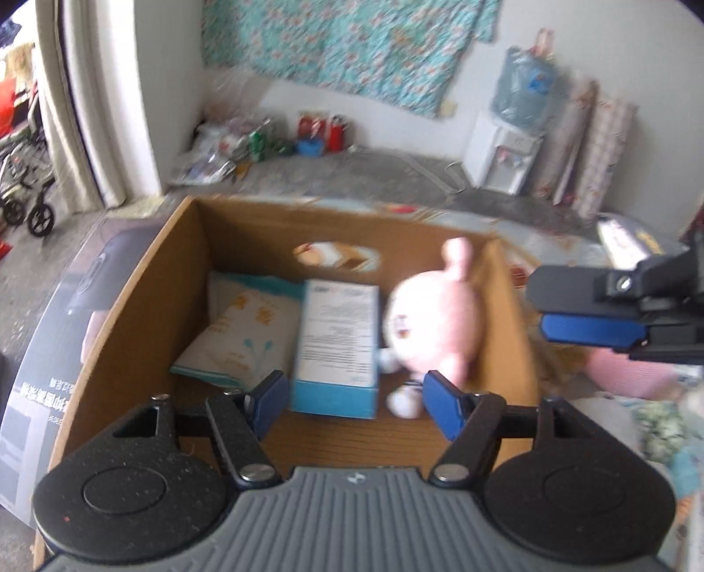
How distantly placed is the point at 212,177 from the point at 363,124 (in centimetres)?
81.4

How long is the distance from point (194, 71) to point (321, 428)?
1.704 m

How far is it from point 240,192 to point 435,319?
49.87 inches

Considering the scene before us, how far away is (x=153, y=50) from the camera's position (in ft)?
2.718

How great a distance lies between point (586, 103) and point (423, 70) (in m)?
0.854

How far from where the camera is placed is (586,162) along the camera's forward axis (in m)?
1.369

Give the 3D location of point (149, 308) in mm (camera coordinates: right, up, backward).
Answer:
(-160, -9, -220)

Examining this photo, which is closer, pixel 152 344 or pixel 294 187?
pixel 152 344

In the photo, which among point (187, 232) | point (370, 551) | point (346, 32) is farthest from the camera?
point (346, 32)

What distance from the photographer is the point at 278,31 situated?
3.736 ft

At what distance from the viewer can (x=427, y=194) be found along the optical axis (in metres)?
1.431

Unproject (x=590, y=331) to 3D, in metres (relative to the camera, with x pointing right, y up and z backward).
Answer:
(0.117, -0.017, -0.133)

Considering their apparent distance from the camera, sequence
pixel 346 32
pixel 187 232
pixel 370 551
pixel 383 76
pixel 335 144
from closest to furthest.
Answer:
1. pixel 370 551
2. pixel 187 232
3. pixel 346 32
4. pixel 383 76
5. pixel 335 144

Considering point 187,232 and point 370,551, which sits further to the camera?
point 187,232

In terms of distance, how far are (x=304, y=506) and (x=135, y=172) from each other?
155.3 centimetres

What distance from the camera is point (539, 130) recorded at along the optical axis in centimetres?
127.8

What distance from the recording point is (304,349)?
0.942ft

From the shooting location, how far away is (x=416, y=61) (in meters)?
1.267

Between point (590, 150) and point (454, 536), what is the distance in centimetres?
196.9

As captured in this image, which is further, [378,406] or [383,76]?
[383,76]

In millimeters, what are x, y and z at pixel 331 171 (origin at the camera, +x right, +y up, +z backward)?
(-110, 585, -1464)

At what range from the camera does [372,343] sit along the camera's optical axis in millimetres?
300

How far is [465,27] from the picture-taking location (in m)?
1.091
